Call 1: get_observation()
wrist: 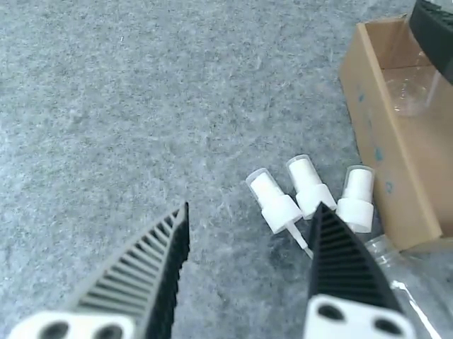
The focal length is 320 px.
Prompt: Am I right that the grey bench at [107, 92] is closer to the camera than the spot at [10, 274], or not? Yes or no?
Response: No

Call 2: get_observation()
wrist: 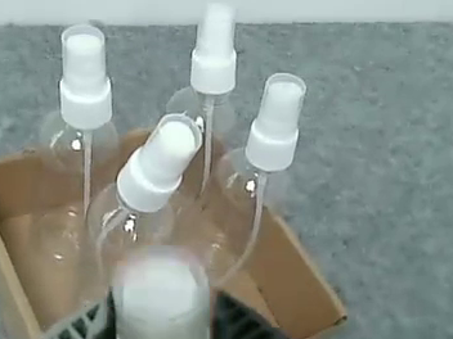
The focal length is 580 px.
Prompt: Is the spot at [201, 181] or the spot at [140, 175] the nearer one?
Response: That's the spot at [140, 175].

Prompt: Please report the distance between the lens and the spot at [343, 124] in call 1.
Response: 24cm from the camera.

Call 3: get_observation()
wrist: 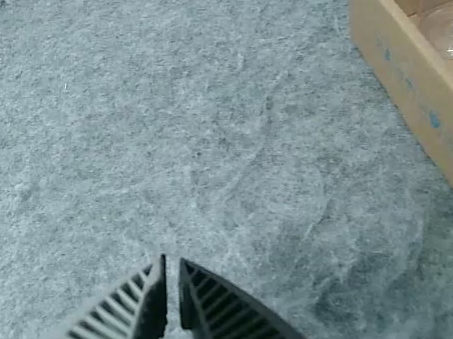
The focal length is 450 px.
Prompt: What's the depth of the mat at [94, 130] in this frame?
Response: It's about 29cm away.

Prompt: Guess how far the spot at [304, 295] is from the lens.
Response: It's about 20cm away.

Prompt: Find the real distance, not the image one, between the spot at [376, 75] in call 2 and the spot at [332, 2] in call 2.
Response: Around 10cm.

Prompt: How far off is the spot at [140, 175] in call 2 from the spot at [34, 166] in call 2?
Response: Estimated: 12cm.

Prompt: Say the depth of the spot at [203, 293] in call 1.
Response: 20cm or so.

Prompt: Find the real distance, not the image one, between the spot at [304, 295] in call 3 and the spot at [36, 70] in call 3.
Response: Straight line: 27cm.

